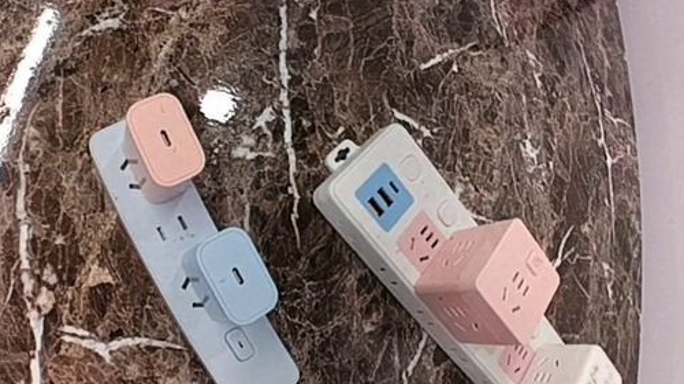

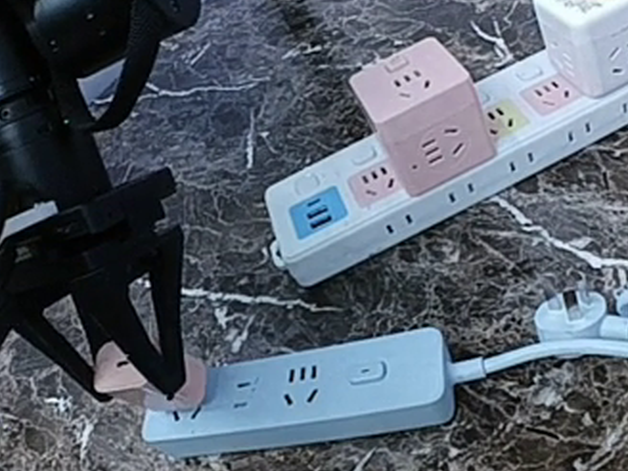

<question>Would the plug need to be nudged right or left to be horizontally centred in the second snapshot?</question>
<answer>left</answer>
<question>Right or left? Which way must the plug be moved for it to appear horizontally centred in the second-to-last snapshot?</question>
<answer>right</answer>
